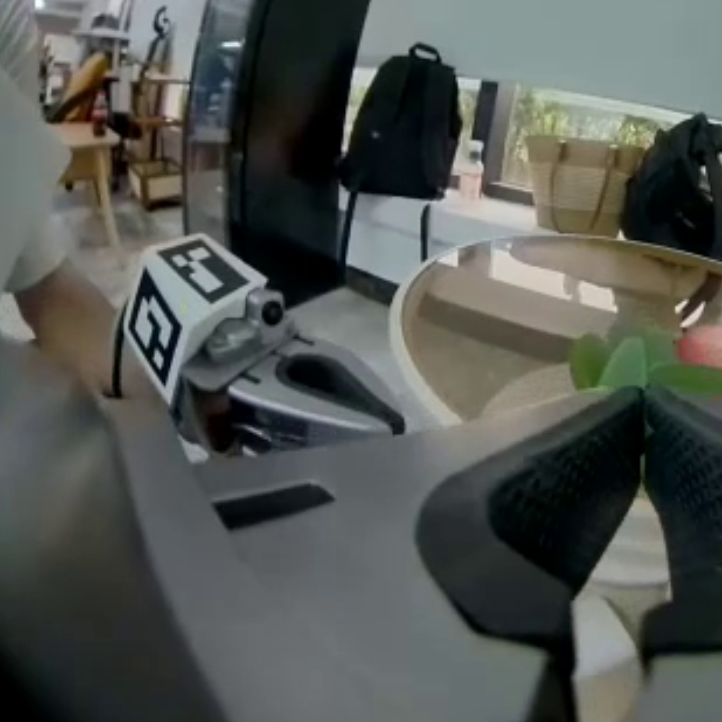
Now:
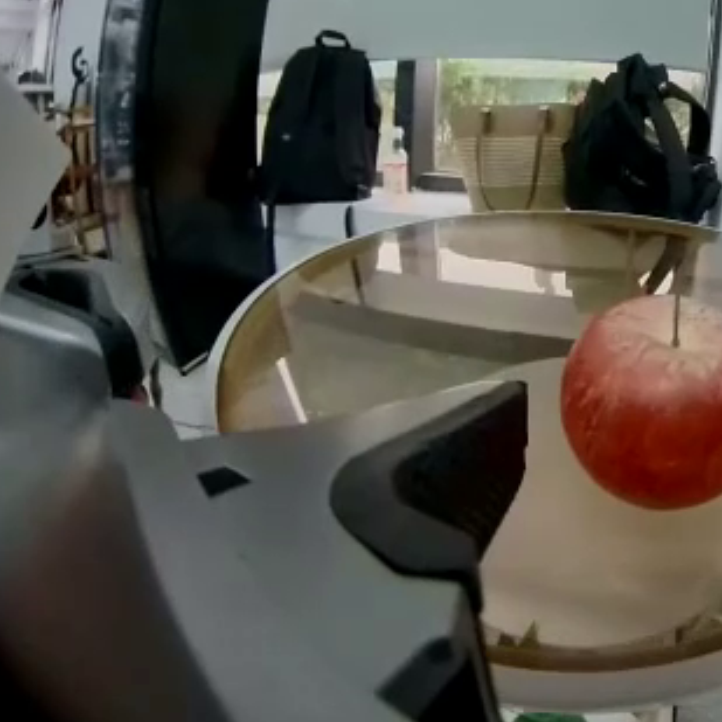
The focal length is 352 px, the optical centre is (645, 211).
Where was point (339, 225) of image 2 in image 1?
[416, 221]
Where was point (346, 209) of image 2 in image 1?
[424, 207]
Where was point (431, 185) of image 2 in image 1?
[499, 194]
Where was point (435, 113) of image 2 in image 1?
[509, 129]
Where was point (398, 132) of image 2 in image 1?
[477, 145]
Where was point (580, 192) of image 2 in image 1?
[637, 225]
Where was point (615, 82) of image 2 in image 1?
[680, 138]
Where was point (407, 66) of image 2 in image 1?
[490, 87]
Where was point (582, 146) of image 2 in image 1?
[646, 188]
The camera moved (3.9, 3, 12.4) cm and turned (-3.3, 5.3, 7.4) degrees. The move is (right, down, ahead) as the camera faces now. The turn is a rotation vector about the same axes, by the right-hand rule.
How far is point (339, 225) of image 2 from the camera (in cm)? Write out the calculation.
In image 1: (416, 221)
Lens distortion: too large to triangulate
Estimated depth ≈ 77.8 cm
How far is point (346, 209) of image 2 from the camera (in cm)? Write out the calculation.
In image 1: (424, 207)
Lens distortion: too large to triangulate
Estimated depth ≈ 77.1 cm
